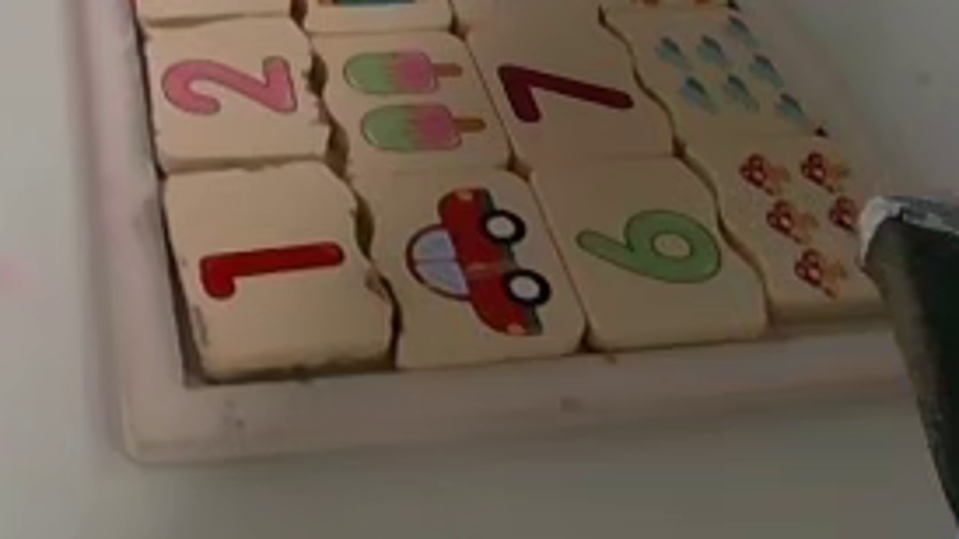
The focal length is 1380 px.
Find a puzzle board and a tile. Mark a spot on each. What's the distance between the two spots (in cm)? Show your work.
Puzzle board: pixel (530, 180), depth ≈ 21.5 cm
Tile: pixel (663, 278), depth ≈ 20.0 cm
Difference in the image plane ≈ 2.1 cm
Depth difference = 21.5 - 20.0 = 1.5 cm
Straight-line distance = sqrt(difference in the image plane^2 + depth difference^2) = sqrt(2.1^2 + 1.5^2) = 2.6 cm
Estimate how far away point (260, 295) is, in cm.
19.0
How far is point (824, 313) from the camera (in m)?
0.20
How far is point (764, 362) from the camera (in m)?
0.19
